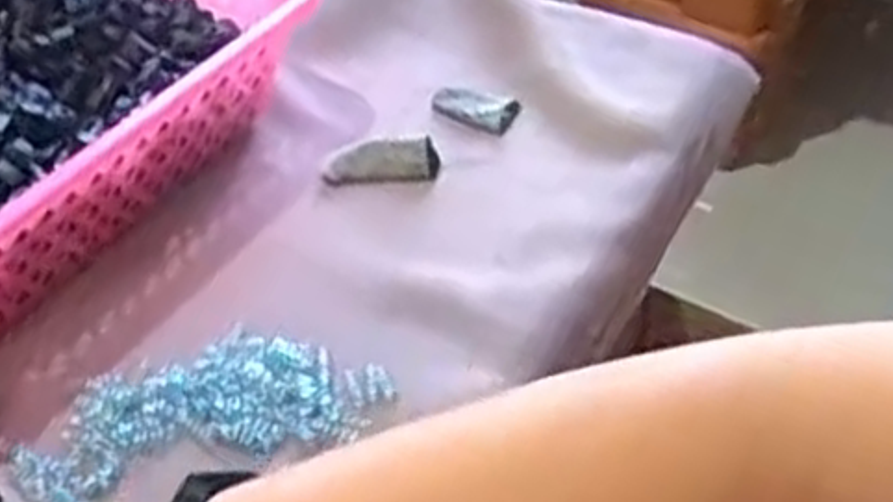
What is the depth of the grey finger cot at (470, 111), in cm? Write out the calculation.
Edge pixels: (431, 98), (517, 117)
Physical size ≈ 4.8 cm
Apparent size = √((517 - 431)² + (117 - 98)²) = 88 px
Focal length ≈ 1280 px
Depth = focal length · physical size / apparent size = 1280 · 4.8 / 88 = 69.8 cm
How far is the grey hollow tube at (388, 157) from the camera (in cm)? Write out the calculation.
Edge pixels: (324, 167), (441, 161)
Physical size ≈ 5.9 cm
Apparent size = √((441 - 324)² + (167 - 161)²) = 117 px
Depth = focal length · physical size / apparent size = 1280 · 5.9 / 117 = 64.5 cm
